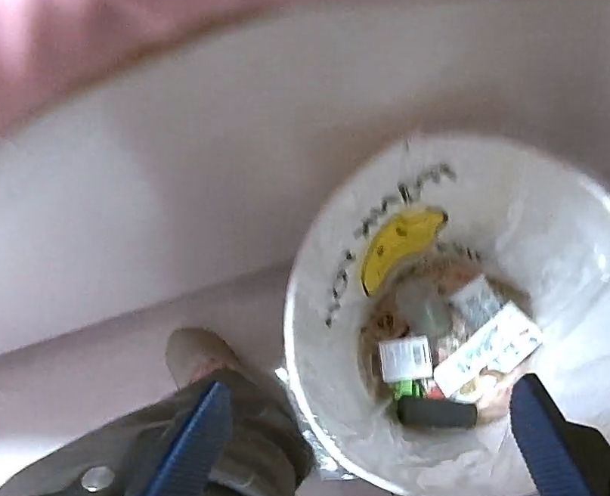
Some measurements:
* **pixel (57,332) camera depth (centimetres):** 53.1
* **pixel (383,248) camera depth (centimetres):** 41.8
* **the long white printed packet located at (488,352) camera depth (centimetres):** 46.0
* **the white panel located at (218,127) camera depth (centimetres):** 27.1
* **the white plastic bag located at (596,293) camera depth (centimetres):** 31.3
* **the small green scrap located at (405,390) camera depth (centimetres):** 48.1
